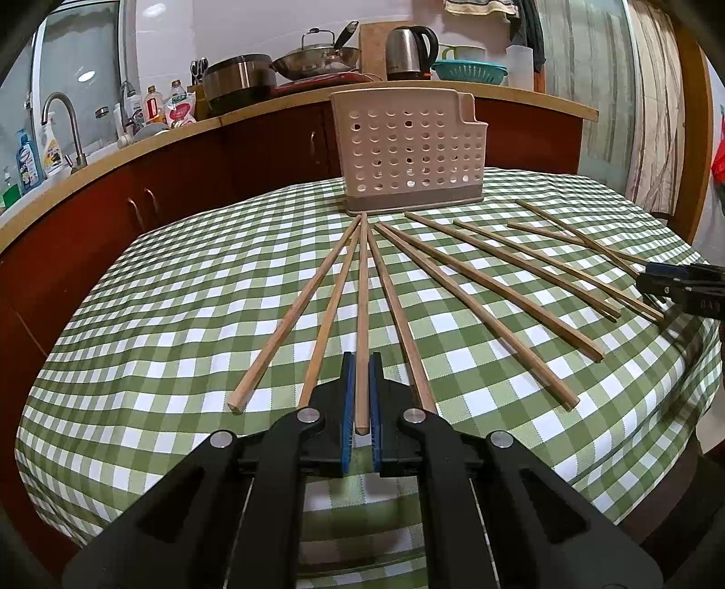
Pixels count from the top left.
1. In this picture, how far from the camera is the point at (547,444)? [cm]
9.8
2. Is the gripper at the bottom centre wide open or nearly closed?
It is nearly closed, with only a narrow gap between its fingers.
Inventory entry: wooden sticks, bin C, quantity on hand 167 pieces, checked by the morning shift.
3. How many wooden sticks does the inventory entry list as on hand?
167 pieces
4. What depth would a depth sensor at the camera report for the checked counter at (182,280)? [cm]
24.9
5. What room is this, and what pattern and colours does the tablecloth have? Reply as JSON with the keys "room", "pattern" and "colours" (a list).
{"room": "kitchen", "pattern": "checked", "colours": ["green", "white"]}
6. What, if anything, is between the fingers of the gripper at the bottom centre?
A slim wooden stick is between the fingers.
